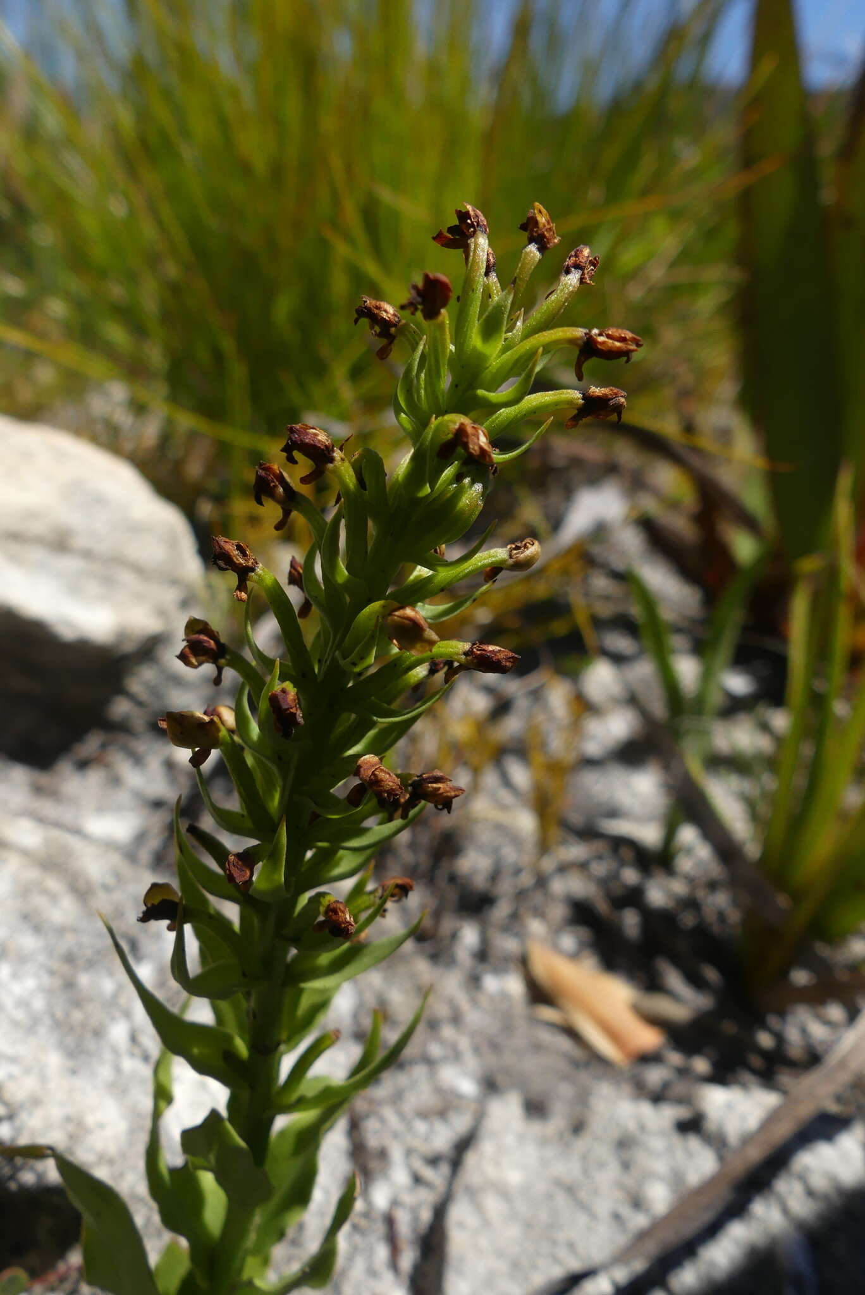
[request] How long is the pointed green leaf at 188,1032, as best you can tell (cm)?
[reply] 2.9cm
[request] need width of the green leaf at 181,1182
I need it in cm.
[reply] 0.9cm
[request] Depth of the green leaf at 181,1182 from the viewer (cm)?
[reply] 17.3cm
